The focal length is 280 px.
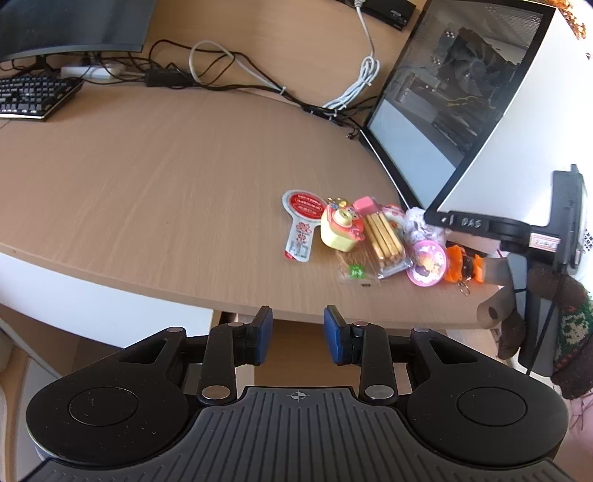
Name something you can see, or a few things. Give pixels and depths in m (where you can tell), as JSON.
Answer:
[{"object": "orange toy", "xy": [463, 265], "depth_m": 0.366}, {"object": "round pink disc", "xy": [426, 261], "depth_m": 0.325}, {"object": "black keyboard", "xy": [33, 96]}]

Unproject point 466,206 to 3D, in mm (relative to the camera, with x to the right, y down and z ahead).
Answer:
(244, -61, 354)

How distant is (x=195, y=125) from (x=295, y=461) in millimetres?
474

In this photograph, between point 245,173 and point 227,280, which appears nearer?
point 227,280

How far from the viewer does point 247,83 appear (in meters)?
0.582

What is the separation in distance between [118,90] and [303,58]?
0.429m

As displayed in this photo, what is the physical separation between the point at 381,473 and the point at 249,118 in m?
0.564

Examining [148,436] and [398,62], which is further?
[398,62]

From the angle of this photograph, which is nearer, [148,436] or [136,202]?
[148,436]

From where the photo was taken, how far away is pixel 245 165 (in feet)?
1.230

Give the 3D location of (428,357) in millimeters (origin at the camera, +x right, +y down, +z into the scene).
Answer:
(39, 33, 73)

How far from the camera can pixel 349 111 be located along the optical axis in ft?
2.212

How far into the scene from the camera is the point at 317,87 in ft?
1.996

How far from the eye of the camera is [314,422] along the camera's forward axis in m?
0.051

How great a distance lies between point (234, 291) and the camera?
23.4 cm

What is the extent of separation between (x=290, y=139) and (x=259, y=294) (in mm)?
351

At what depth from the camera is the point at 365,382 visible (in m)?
0.065

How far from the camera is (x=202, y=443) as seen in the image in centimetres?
4.3
